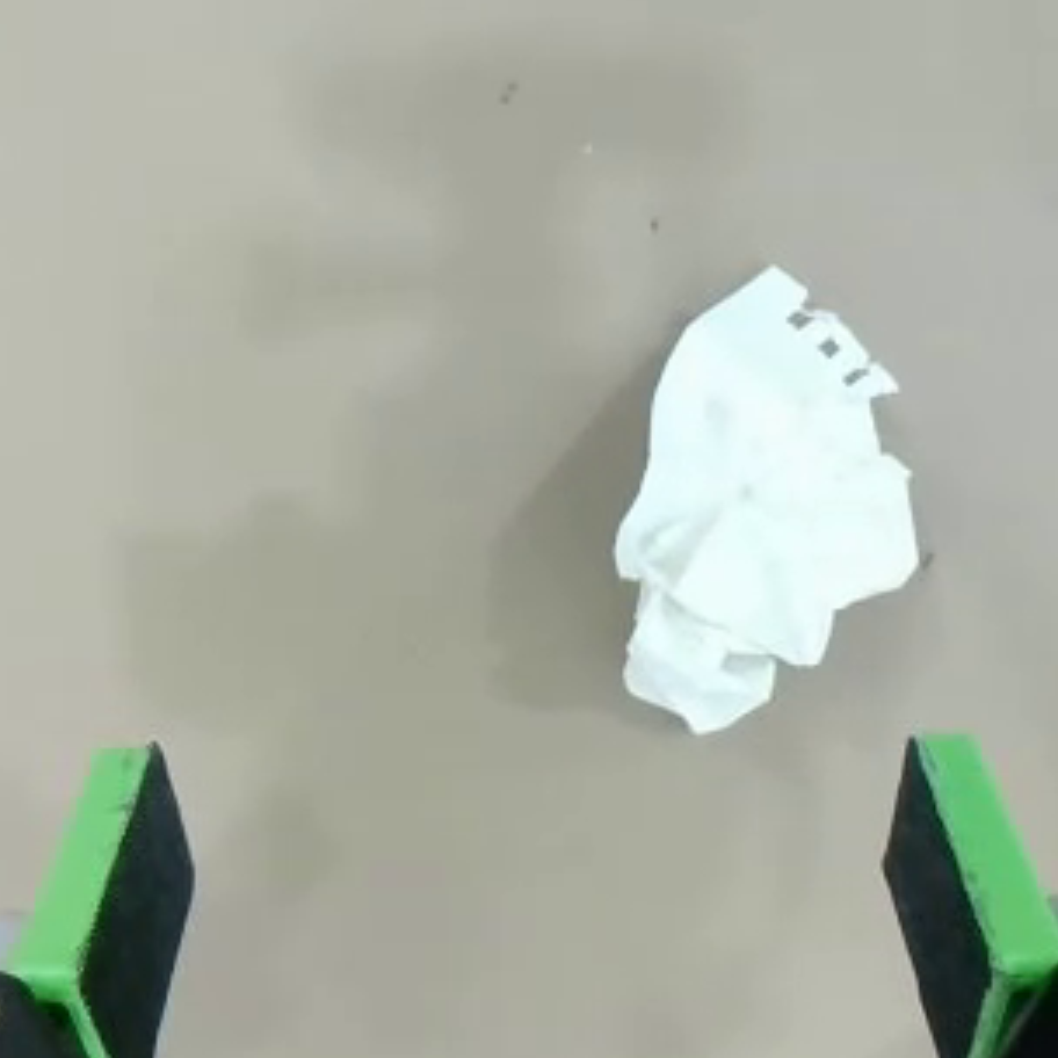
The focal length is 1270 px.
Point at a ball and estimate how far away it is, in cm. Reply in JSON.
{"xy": [760, 520], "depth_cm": 22.8}
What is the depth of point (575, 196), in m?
0.234
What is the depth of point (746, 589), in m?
0.226
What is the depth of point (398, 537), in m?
0.241
